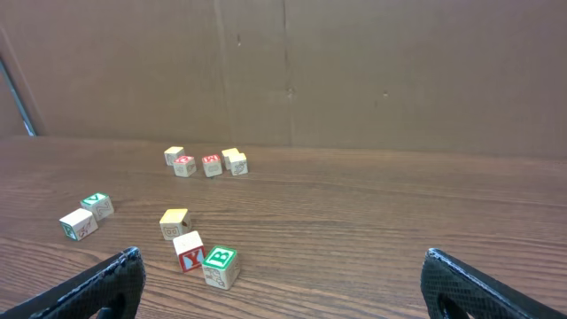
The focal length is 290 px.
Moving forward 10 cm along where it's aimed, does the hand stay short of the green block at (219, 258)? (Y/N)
Y.
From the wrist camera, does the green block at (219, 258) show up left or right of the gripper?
Hmm, left.
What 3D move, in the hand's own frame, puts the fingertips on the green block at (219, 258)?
Move the gripper 6.9 cm to the left, 15.9 cm down and 16.8 cm forward.
